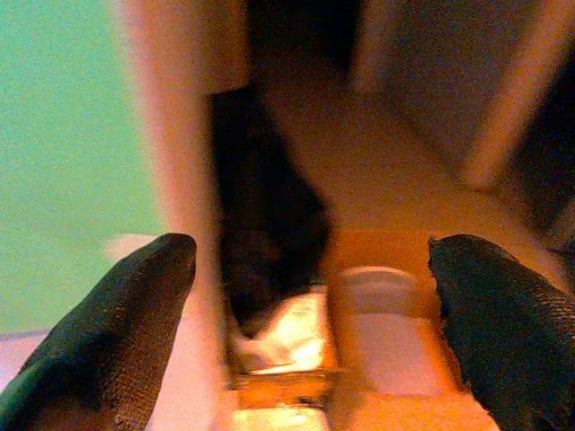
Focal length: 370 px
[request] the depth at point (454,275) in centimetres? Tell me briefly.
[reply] Roughly 8.8 centimeters.
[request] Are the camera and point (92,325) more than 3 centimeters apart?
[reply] Yes
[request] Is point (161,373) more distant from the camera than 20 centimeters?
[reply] No
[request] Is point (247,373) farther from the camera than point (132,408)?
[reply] Yes
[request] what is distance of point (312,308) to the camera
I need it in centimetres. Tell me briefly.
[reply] 67.7 centimeters.
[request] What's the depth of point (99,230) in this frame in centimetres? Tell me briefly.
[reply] Approximately 22.5 centimeters.
